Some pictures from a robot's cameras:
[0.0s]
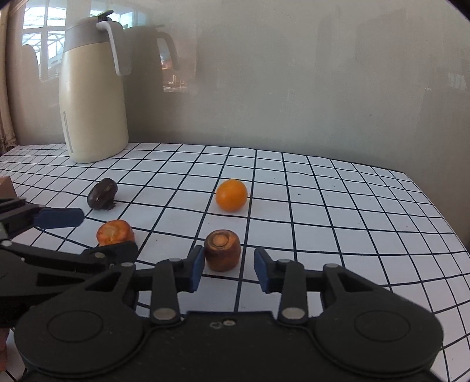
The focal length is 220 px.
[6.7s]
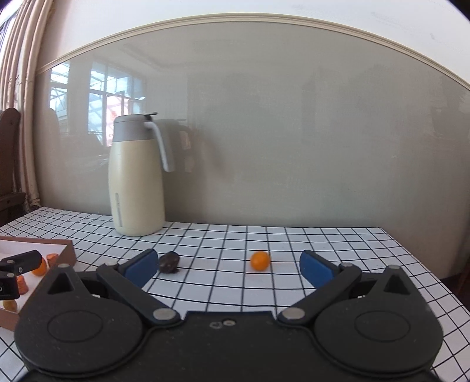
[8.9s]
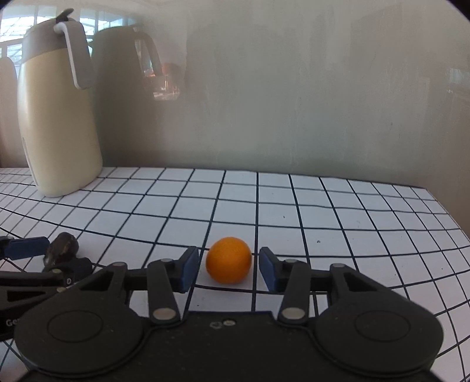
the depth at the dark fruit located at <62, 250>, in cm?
14.1 cm.
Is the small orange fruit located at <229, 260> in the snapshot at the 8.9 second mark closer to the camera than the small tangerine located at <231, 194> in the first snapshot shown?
Yes.
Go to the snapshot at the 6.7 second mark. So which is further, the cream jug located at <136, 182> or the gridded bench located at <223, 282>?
The cream jug.
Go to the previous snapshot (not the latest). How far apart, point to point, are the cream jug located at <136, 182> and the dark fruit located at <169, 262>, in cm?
19.7 cm.
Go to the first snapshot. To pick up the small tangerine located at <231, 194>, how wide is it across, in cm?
3.4 cm.
